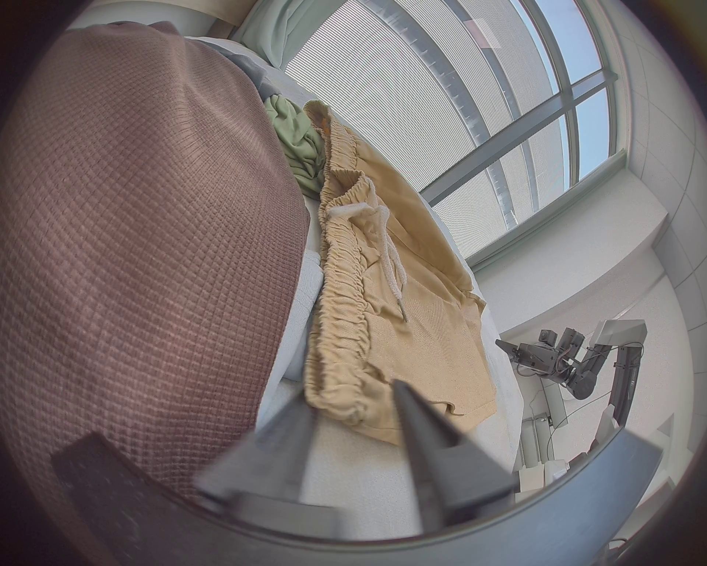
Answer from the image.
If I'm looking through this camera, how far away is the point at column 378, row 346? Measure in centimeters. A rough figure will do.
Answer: Relative to the camera, the point at column 378, row 346 sits at a depth of 11 centimeters.
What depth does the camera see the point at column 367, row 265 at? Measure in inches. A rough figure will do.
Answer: The distance from the camera to the point at column 367, row 265 is 6 inches.
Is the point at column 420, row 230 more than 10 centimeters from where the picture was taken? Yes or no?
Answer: yes
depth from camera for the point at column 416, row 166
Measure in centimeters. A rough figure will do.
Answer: The point at column 416, row 166 sits 120 centimeters from the camera.
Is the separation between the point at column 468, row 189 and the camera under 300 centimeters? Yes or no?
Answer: yes
